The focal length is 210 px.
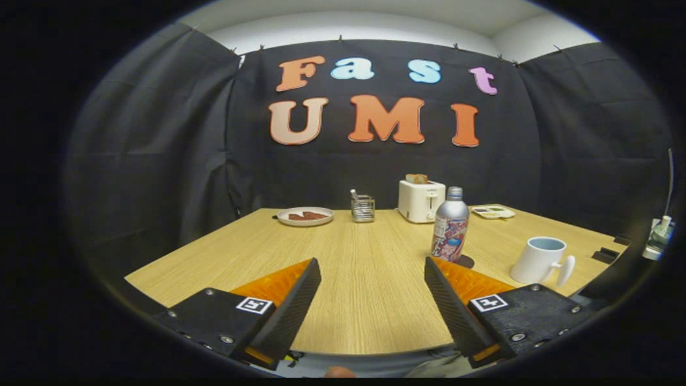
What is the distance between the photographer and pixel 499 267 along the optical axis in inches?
11.16

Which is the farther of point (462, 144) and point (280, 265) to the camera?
point (462, 144)

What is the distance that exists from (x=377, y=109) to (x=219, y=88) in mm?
788

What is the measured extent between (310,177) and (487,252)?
0.729 m

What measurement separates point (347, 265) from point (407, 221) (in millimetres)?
336

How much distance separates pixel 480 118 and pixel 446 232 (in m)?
0.759

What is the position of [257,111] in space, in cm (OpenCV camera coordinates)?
(-40.9, -42.7, 87.1)

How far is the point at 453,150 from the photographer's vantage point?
0.791 meters

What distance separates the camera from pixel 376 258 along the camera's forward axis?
0.414 m

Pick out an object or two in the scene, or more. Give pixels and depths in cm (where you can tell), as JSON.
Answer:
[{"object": "flat tray", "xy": [494, 211], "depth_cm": 61.6}, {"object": "white toaster", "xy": [420, 199], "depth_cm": 60.7}, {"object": "small wire holder", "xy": [362, 207]}, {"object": "wooden table", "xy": [347, 257], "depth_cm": 42.6}, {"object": "dark round coaster", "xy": [465, 261]}, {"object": "white plate", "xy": [304, 216]}]

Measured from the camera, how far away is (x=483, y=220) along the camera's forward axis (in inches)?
21.94

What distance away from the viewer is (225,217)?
2.975 ft

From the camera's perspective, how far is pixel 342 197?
0.890 m

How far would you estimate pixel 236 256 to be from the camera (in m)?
0.406

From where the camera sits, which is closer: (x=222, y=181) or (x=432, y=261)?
(x=432, y=261)

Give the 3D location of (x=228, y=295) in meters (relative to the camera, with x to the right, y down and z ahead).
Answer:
(-0.057, 0.057, 0.080)

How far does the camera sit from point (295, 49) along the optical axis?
2.629 feet
